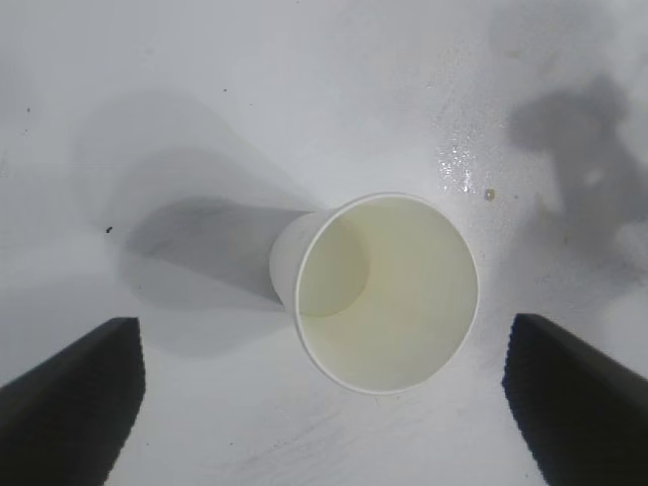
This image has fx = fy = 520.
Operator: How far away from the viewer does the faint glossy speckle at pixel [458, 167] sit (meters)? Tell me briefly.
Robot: Its depth is about 0.268 meters.
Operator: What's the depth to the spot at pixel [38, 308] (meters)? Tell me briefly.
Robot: 0.206 meters, roughly.
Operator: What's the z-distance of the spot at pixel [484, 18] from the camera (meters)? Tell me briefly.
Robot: Maybe 0.267 meters.
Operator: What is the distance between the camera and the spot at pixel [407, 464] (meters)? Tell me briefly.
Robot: Estimated at 0.270 meters.
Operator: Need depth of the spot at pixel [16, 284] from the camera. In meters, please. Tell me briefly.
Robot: 0.202 meters from the camera.
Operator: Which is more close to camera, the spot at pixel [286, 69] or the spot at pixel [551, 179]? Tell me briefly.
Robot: the spot at pixel [286, 69]
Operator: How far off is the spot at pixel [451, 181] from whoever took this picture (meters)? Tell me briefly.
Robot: 0.267 meters, roughly.
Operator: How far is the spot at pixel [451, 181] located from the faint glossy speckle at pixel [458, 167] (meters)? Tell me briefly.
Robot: Around 0.008 meters.
